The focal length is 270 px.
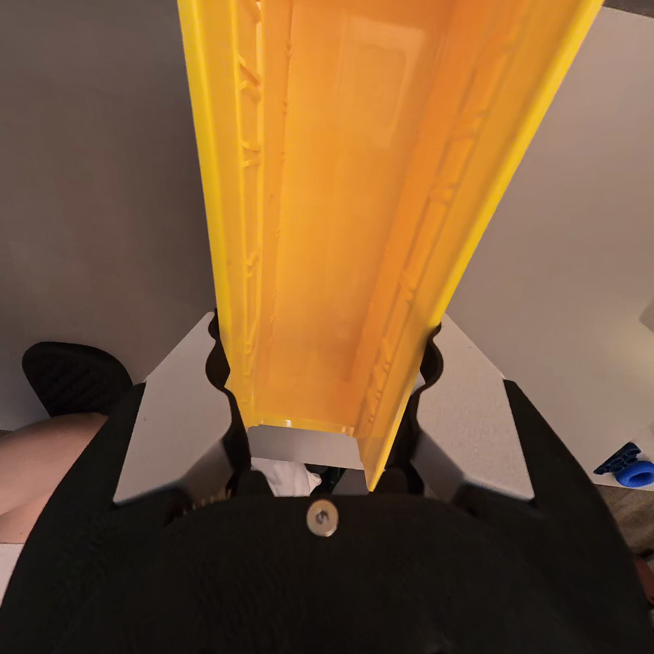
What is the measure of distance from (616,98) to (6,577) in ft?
2.57

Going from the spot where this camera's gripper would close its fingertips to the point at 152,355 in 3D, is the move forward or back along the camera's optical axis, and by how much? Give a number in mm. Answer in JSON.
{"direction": "forward", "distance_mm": 204}

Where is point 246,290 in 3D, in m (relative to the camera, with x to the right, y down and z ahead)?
(-0.042, -0.019, 0.144)

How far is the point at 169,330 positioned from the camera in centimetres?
33.6

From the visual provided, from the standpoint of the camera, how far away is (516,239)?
0.884ft

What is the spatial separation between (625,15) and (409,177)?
194 millimetres

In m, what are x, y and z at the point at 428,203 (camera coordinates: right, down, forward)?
(0.052, -0.063, 0.140)

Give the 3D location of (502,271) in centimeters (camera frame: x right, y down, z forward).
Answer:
(18.4, -5.8, 28.8)

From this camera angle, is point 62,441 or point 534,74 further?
point 62,441

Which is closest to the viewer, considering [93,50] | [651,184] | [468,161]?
[468,161]

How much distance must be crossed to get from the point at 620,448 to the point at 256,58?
2.199 feet

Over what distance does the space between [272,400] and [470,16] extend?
261mm

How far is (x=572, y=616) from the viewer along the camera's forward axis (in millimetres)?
41

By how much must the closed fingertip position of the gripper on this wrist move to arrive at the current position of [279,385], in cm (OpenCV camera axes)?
(-4.4, 6.8, 10.6)

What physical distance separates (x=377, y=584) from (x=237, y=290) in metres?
0.12

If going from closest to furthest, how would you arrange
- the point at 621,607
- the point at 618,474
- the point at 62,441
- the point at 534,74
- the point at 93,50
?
1. the point at 621,607
2. the point at 534,74
3. the point at 93,50
4. the point at 62,441
5. the point at 618,474

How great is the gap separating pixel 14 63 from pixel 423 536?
38.1 centimetres

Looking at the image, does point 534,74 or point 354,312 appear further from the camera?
point 354,312

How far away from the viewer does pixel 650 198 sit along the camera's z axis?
0.25 metres

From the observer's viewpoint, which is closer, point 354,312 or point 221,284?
point 221,284

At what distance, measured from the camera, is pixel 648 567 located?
2286mm

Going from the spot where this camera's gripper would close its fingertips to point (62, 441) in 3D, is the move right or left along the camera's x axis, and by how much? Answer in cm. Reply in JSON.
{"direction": "left", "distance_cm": 33.6}

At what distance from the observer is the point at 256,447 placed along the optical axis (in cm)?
46.0

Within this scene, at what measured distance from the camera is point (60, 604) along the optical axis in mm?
44

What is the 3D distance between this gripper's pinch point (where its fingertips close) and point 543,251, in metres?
0.26

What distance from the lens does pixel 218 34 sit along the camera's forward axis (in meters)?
0.08

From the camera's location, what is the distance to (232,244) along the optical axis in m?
0.12
